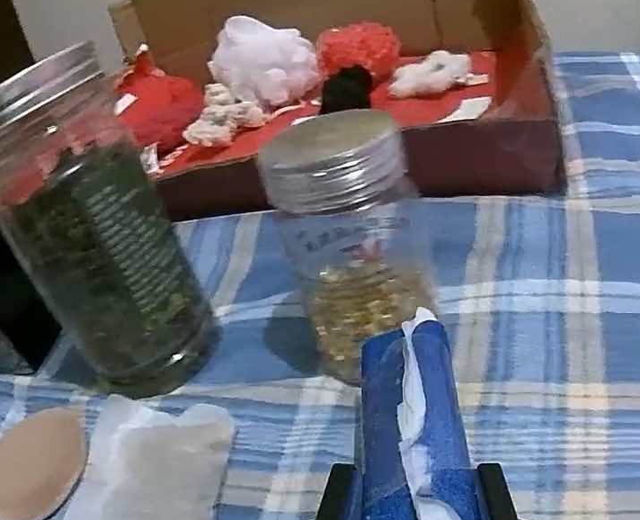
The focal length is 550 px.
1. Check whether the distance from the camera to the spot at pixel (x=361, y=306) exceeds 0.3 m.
No
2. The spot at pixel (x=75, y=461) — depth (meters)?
0.181 m
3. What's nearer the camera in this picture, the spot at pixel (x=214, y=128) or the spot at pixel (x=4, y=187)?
The spot at pixel (x=4, y=187)
